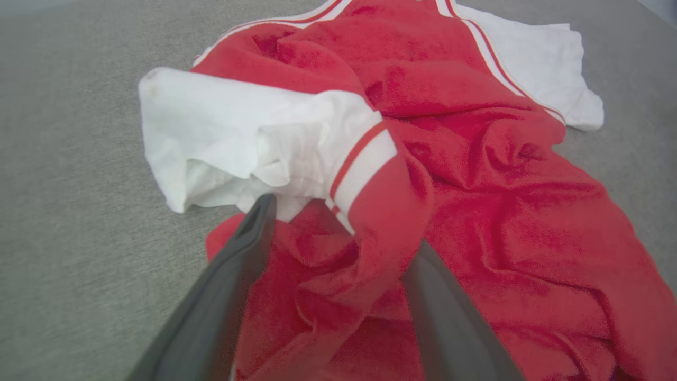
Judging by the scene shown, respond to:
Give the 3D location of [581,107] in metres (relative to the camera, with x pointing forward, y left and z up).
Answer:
(0.199, -0.198, 0.061)

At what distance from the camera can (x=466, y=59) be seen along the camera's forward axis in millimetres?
193

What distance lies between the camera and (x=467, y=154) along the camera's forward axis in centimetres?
14.7

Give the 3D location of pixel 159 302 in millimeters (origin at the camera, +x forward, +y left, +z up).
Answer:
(115, 81, -55)

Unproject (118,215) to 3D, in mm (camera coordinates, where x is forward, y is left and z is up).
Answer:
(129, 112, -17)

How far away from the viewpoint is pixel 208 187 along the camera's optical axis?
0.121 metres

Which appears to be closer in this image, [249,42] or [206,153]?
[206,153]

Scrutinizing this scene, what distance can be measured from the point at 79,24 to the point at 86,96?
3.90 inches

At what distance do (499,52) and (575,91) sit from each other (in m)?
0.071

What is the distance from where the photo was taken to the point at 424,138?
14.2 centimetres

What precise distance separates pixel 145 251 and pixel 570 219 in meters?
0.229

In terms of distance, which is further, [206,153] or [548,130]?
[548,130]

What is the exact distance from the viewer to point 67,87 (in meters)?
0.163

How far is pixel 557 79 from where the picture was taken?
0.210m

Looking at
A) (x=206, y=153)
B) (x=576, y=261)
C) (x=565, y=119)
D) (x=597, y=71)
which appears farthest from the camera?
(x=597, y=71)

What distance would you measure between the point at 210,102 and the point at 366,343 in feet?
0.411

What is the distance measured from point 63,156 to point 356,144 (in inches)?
6.65

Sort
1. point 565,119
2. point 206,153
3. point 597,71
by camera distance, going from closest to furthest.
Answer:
1. point 206,153
2. point 565,119
3. point 597,71

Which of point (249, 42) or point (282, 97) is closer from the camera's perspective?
point (282, 97)

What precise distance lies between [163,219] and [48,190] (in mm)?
68

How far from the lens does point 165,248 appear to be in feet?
0.409

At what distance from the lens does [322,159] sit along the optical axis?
9.7 cm

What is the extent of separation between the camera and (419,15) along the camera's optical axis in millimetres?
208
